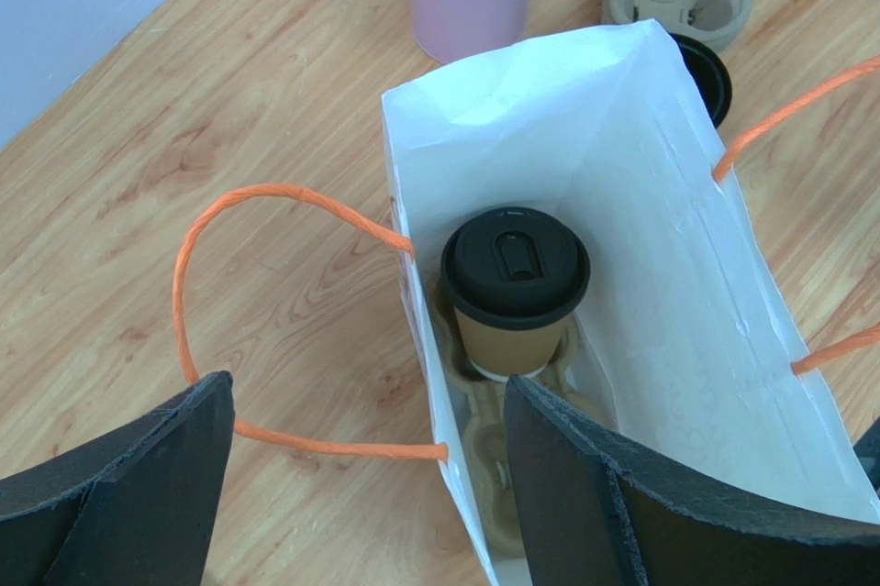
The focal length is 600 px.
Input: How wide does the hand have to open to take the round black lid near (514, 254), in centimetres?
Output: Looks like 8.7 cm.
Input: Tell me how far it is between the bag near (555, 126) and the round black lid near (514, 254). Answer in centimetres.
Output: I'd say 8.9 cm.
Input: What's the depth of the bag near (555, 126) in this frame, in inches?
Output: Close to 11.2 in.
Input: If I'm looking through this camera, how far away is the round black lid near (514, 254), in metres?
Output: That's 0.356 m.
